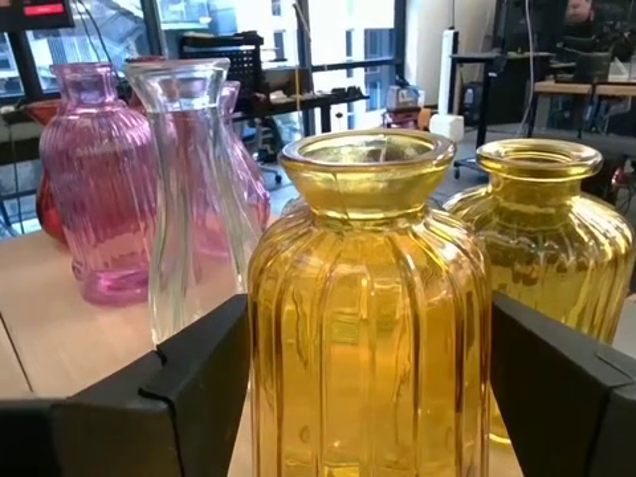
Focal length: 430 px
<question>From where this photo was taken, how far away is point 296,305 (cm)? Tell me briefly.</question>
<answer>The distance from the camera to point 296,305 is 8.4cm.</answer>
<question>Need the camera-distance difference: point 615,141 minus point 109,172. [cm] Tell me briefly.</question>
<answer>Subtracting the depth of point 109,172 from that of point 615,141 gives 216.2cm.</answer>
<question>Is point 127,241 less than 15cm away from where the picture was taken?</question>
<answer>Nope</answer>
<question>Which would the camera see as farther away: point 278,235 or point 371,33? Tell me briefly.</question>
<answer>Between point 278,235 and point 371,33, the more distant from the lens is point 371,33.</answer>
